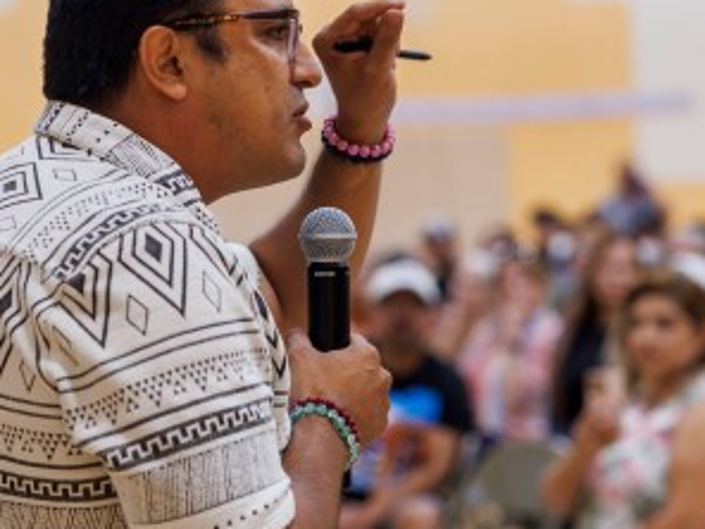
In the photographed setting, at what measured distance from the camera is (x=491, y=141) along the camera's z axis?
26645mm

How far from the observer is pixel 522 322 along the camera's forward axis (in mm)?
14469

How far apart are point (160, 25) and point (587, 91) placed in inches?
953

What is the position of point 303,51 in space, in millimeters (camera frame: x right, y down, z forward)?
(-40, -173, 2899)

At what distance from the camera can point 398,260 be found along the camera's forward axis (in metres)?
11.6

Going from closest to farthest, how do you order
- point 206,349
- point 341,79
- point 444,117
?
point 206,349 → point 341,79 → point 444,117

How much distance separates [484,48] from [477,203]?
1.20 m

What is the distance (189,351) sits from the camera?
2.51 m

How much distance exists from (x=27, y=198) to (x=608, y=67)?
24348 mm

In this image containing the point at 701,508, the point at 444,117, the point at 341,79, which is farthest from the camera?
the point at 444,117

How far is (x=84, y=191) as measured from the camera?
8.66 ft

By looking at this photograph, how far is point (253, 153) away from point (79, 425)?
37cm

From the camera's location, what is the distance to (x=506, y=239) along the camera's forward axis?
21.4 m

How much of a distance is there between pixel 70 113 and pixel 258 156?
0.50ft

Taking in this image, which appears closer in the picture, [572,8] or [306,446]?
[306,446]

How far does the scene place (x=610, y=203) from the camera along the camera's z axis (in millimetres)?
22405

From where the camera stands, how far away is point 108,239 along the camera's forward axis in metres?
2.56

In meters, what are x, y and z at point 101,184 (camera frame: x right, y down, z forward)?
(-0.19, -0.06, 2.65)

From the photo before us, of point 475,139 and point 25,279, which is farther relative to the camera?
point 475,139

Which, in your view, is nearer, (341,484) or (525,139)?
(341,484)

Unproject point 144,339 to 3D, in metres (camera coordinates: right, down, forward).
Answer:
(-0.15, 0.05, 2.51)

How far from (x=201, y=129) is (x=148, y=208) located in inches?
8.0

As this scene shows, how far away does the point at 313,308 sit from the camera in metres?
2.81
